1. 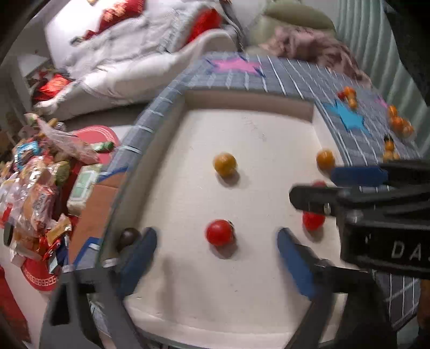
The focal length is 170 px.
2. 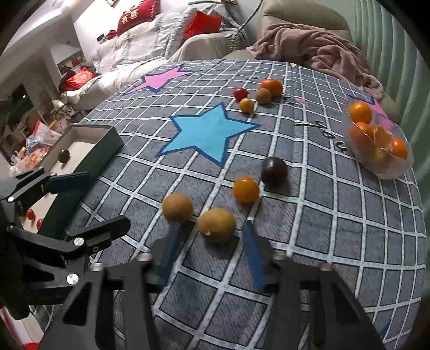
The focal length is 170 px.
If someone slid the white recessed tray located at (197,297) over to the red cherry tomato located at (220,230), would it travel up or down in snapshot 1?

up

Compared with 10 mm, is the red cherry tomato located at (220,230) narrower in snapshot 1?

No

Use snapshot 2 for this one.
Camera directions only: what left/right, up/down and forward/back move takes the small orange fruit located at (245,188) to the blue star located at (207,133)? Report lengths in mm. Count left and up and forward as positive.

(32, 67, 74)

